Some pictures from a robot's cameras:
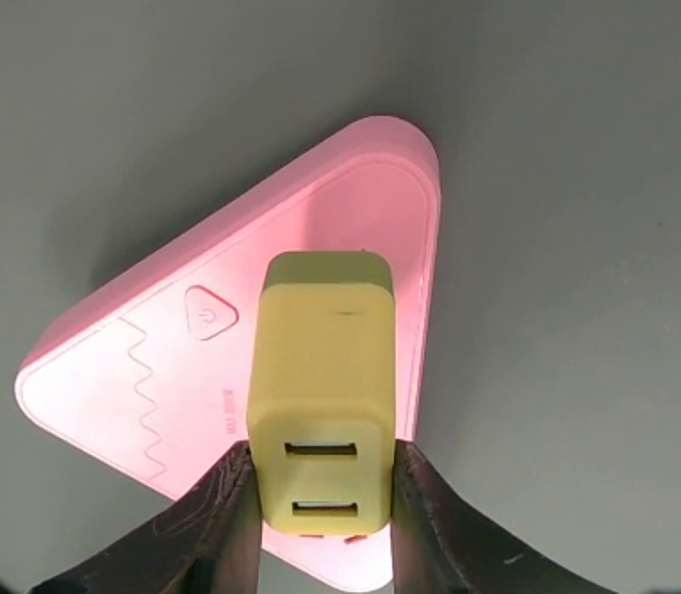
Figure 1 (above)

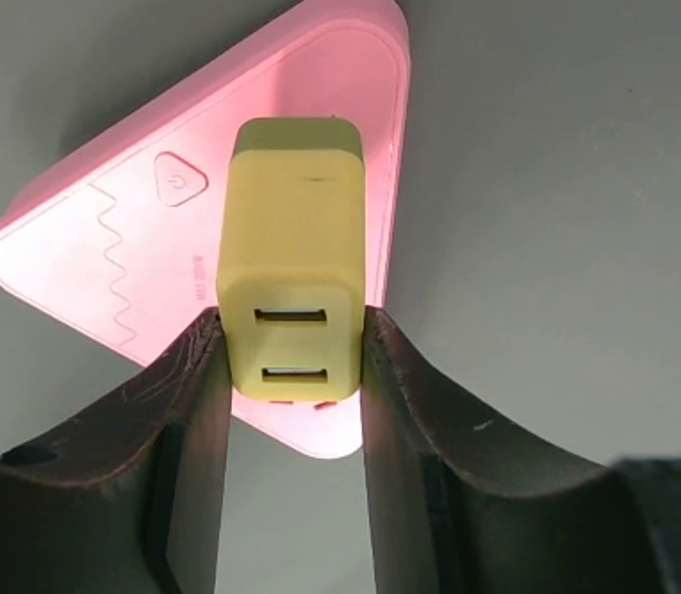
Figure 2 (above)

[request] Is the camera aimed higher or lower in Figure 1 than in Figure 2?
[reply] higher
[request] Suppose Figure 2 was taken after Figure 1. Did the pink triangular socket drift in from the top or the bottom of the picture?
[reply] the bottom
